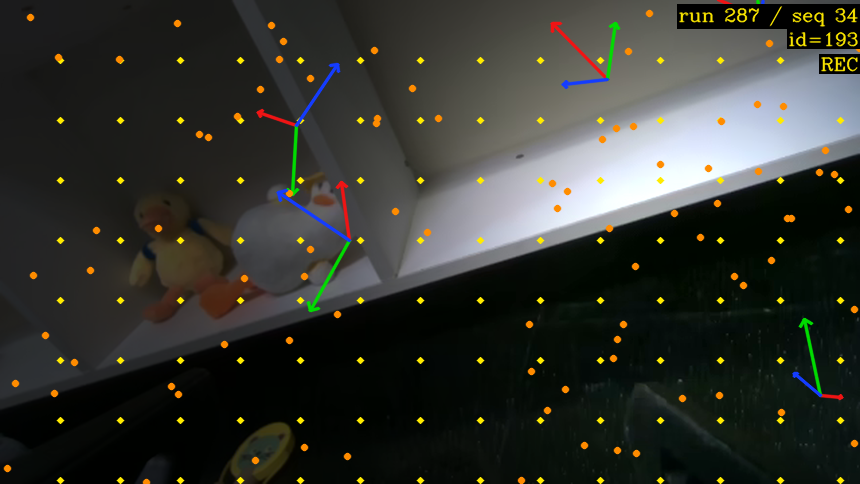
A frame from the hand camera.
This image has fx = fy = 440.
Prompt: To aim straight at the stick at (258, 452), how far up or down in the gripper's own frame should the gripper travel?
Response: 9.0 inches down

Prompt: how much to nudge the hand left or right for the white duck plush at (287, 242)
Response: 4.6 inches left

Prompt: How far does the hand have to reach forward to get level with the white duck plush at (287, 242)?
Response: Approx. 9.3 inches

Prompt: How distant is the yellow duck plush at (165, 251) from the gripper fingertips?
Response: Approx. 17.7 inches

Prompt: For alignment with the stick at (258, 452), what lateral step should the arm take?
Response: 5.3 inches left

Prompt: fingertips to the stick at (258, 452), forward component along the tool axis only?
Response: Approx. 5.8 inches

